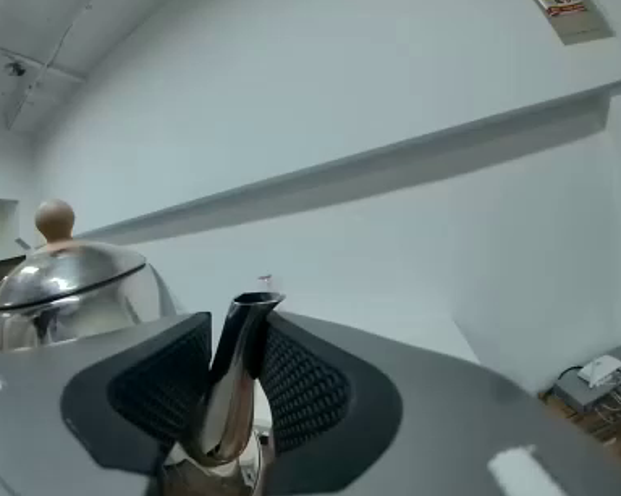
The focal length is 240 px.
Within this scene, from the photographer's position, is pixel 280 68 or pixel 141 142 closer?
pixel 280 68

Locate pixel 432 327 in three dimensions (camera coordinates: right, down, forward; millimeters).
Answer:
(507, 332, 1020)

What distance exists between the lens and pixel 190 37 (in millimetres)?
963

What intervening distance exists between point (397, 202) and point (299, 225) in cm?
42.3

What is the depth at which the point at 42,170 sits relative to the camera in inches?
64.47

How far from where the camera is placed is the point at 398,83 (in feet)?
2.579

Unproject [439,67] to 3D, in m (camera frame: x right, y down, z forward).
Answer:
(0.517, -0.622, 0.741)

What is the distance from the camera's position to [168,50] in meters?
1.012

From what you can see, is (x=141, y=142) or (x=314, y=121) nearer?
(x=314, y=121)

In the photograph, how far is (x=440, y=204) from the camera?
0.959m

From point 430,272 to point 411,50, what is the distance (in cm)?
85.5

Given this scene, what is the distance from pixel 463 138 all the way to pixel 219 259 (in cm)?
126.1

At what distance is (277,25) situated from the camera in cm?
84.7

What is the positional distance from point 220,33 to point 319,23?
557 millimetres

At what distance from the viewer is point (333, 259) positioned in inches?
43.11

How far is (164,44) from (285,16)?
0.873 meters

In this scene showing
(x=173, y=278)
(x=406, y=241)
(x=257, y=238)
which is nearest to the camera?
(x=406, y=241)

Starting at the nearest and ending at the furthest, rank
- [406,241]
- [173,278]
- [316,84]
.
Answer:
1. [316,84]
2. [406,241]
3. [173,278]

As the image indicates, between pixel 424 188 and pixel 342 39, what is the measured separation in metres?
0.692

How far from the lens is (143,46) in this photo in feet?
3.476

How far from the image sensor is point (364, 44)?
0.785 meters

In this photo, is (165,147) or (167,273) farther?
(167,273)

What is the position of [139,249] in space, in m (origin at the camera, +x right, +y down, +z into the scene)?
(-1.147, 0.054, 1.415)
